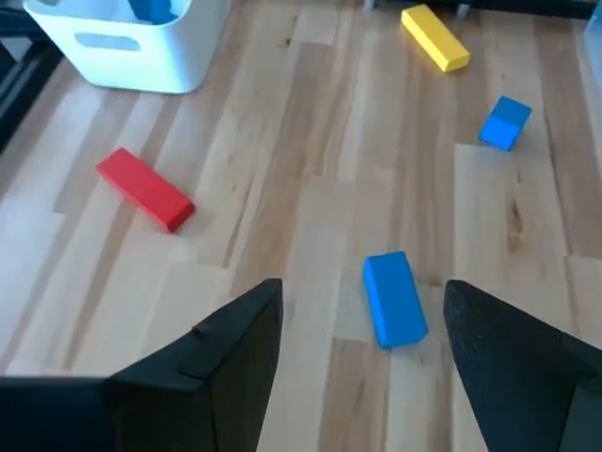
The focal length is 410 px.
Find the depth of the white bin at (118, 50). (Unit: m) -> 0.372 m
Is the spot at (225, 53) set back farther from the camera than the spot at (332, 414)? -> Yes
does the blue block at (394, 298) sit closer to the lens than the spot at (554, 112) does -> Yes
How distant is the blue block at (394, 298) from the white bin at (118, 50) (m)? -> 0.319 m
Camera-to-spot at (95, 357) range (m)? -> 0.299 m
